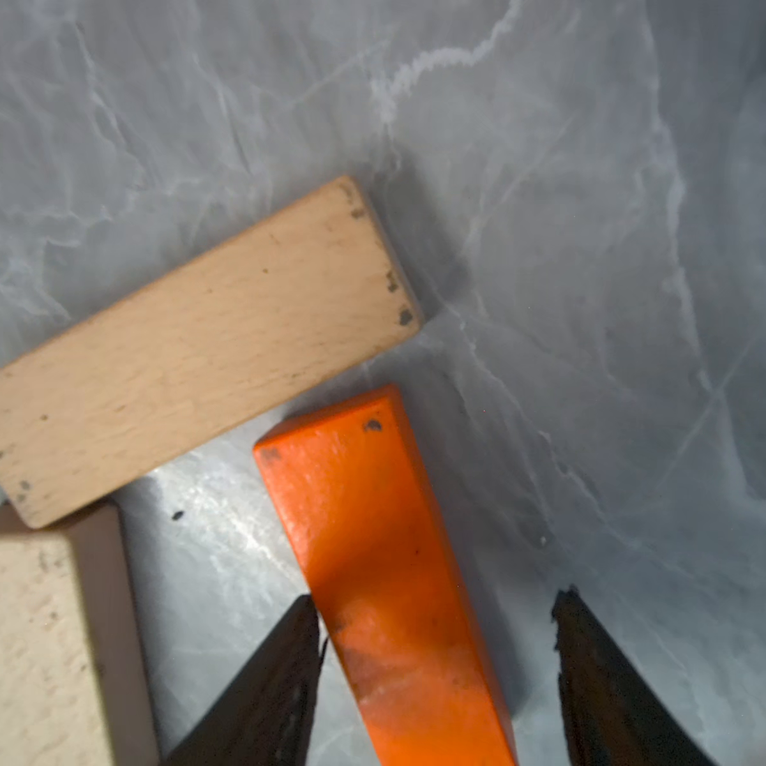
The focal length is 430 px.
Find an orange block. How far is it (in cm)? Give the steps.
Pixel: (339, 461)
Edges: (324, 618), (459, 572)
Size in the image = √((459 - 324)² + (618 - 572)²) = 143 px
Actual size ≈ 3.0 cm
Distance from the camera = focal length · actual size / size in the image = 430 · 3.0 / 143 = 9.0 cm
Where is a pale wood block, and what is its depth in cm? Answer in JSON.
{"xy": [37, 599], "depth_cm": 9.2}
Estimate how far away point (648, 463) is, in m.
0.101
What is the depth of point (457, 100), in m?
0.087
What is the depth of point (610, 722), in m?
0.067
